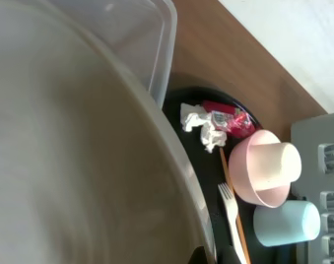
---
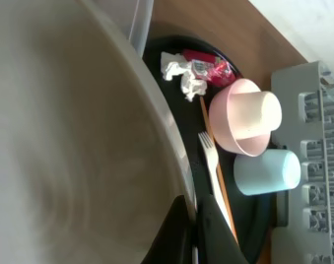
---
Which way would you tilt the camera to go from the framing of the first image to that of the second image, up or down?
down
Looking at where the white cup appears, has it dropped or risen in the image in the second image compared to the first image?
risen
